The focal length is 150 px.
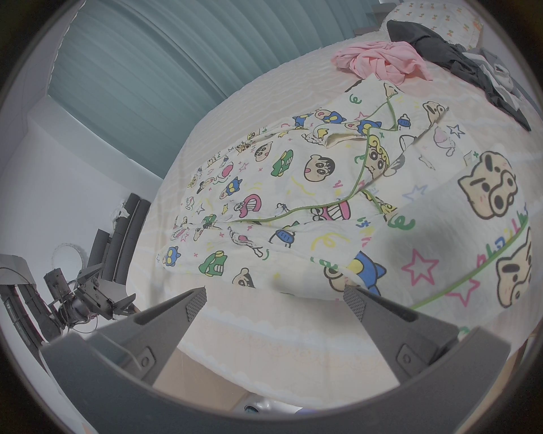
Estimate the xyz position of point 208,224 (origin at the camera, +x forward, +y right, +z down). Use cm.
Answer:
(23.0, -10.3, 1.3)

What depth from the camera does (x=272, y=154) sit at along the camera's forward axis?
0.259m

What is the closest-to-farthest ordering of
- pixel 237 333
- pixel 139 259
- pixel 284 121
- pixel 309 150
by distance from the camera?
1. pixel 237 333
2. pixel 309 150
3. pixel 284 121
4. pixel 139 259

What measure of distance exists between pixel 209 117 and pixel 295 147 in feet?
3.534

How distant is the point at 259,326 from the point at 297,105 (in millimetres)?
435

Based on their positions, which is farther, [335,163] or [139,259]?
[139,259]

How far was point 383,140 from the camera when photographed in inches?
5.01

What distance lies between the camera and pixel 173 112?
1.138 metres

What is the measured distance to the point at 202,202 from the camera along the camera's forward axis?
0.310 m

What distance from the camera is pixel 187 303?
0.068m

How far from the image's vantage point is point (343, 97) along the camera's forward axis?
0.621 feet

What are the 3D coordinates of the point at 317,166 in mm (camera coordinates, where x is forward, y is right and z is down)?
(183, 62, -67)

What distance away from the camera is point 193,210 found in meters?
0.331

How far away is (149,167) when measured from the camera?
1714 millimetres

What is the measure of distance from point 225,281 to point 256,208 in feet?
0.372

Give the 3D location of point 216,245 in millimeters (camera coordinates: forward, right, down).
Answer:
(204, -80, 41)

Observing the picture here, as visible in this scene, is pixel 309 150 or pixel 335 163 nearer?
pixel 335 163

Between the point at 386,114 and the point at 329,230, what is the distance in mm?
188

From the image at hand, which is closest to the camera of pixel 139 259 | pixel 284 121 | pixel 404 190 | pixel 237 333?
pixel 404 190

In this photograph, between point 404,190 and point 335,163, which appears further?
point 335,163

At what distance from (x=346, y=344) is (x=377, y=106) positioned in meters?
0.293

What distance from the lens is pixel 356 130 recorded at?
17.0 cm

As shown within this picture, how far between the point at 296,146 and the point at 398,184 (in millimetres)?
154
